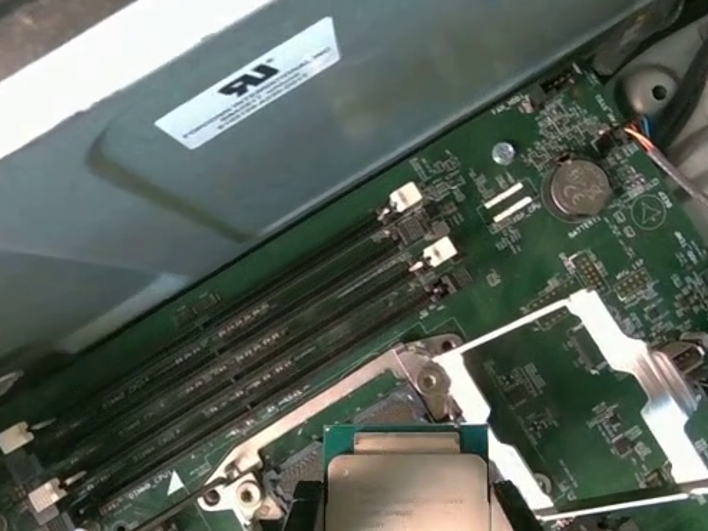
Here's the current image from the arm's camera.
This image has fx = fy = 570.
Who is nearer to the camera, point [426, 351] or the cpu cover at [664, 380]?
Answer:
The cpu cover at [664, 380].
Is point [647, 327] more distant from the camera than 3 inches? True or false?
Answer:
True.
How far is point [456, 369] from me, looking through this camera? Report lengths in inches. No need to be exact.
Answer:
Approx. 7 inches.
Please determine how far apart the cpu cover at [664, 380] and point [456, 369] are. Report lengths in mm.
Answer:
Approx. 61 millimeters.
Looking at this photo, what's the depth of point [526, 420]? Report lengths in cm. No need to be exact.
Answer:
Approx. 19 centimeters.
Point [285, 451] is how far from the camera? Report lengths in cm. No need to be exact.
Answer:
Approx. 19 centimeters.
